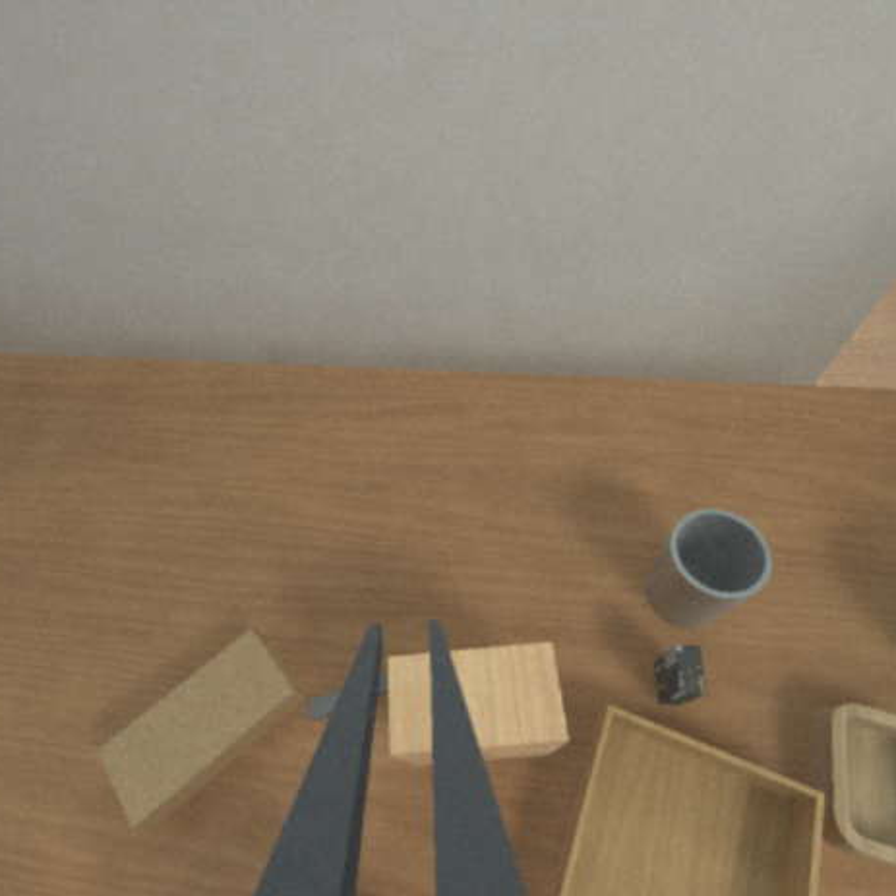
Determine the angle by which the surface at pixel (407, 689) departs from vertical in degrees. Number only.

90

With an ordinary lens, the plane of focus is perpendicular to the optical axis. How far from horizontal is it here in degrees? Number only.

33

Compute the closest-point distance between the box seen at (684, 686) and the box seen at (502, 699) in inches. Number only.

3.3

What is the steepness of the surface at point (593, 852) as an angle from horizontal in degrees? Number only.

0

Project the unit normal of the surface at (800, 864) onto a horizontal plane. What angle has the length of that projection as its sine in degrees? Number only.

90

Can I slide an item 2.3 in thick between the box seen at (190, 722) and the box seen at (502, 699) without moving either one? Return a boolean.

true

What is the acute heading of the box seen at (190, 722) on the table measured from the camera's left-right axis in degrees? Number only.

41

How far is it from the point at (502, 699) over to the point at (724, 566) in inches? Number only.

8.6

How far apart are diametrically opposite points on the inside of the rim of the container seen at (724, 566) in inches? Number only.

2.2

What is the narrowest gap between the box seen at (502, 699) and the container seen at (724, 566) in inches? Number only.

4.1

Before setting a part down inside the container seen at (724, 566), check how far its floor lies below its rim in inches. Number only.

3.2

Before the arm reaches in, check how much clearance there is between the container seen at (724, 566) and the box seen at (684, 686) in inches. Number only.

1.0

